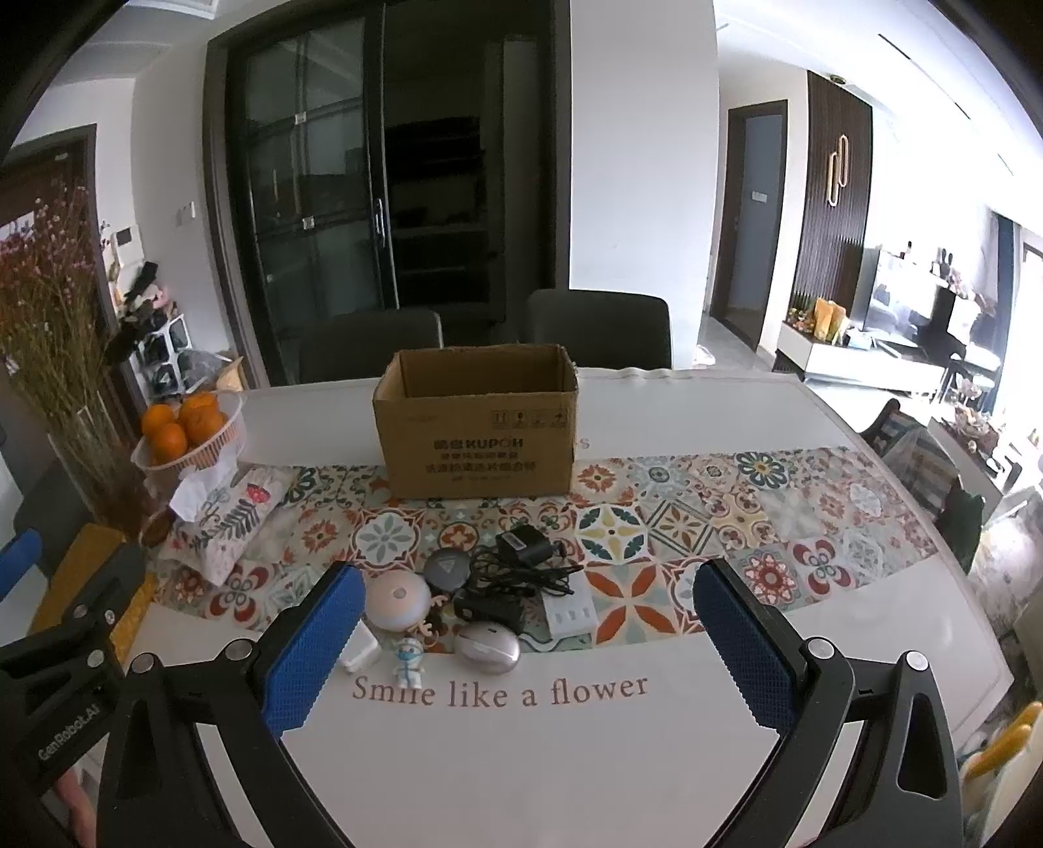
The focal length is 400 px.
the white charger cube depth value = 315 millimeters
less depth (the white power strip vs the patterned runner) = the white power strip
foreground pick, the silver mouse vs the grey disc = the silver mouse
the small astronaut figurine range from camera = 319 millimeters
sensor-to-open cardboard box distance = 441 millimeters
